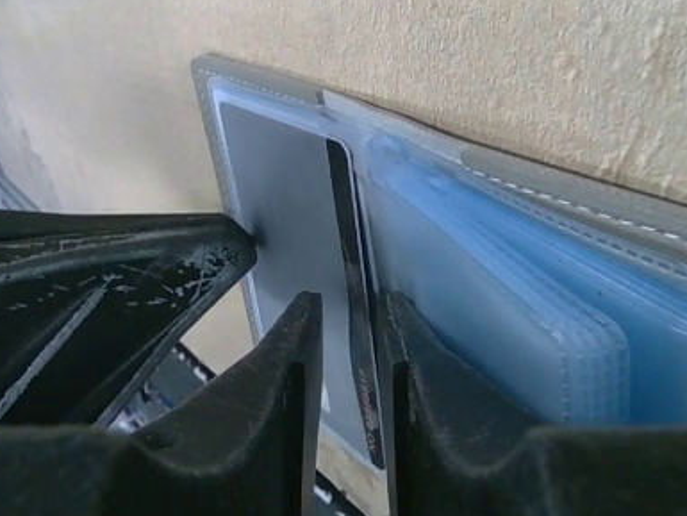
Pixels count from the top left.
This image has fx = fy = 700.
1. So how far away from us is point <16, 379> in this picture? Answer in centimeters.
16.8
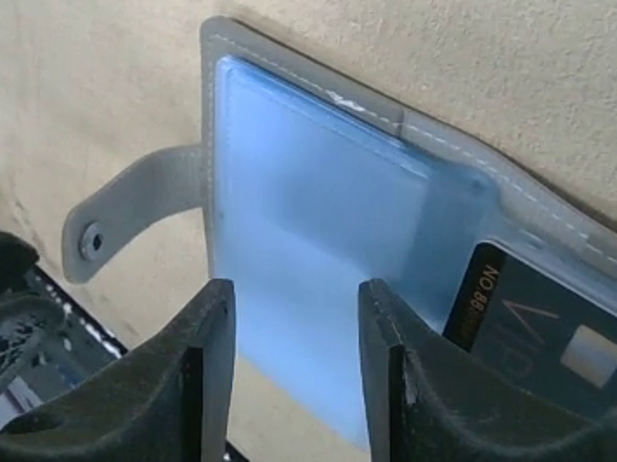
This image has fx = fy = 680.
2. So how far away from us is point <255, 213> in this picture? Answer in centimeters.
17.2
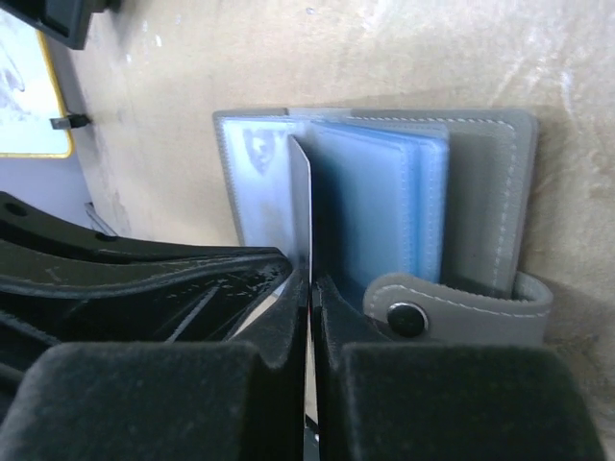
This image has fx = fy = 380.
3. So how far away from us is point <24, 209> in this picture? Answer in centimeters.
14.6
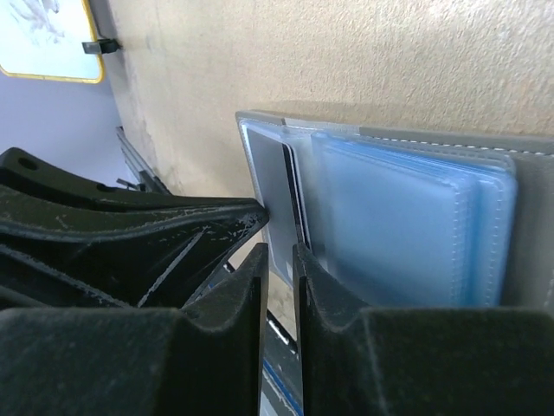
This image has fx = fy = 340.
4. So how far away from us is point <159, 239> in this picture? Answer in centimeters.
16.3
